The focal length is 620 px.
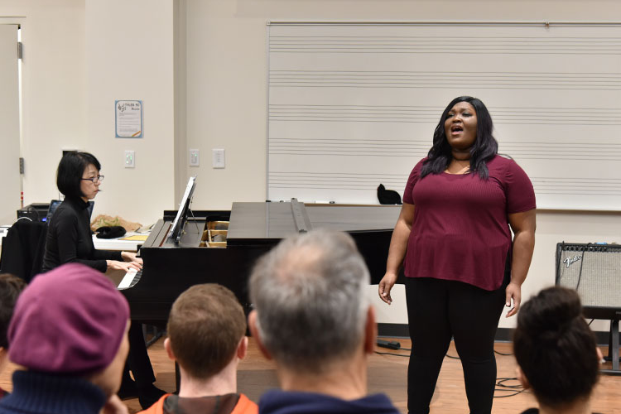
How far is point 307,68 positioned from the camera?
447cm

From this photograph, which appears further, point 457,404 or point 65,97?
point 65,97

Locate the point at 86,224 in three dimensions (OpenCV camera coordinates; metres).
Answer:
(-1.09, 0.09, 3.01)

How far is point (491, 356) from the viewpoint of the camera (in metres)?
2.44

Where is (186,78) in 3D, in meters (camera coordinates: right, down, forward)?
(-0.91, -0.95, 4.57)

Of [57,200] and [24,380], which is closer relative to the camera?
[24,380]

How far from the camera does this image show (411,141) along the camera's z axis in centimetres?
446

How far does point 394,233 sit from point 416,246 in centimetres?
21

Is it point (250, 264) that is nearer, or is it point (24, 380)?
point (24, 380)

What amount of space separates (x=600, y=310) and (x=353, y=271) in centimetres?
362

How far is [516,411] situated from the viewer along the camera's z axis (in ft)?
10.5

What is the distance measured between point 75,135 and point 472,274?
137 inches

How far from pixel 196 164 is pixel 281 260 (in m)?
3.93

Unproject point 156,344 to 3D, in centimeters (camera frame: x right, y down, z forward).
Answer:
(-106, 94, 423)

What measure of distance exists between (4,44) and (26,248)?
196cm

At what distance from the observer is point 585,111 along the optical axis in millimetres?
4317

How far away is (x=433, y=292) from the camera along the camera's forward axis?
2408 mm

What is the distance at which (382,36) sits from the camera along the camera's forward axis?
4.42m

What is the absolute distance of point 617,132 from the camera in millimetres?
4314

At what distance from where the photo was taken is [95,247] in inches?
150

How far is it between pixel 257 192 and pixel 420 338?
94.3 inches

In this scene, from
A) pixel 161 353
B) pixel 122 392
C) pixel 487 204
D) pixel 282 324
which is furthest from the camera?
pixel 161 353

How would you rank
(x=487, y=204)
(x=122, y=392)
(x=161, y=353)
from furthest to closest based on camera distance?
(x=161, y=353), (x=122, y=392), (x=487, y=204)
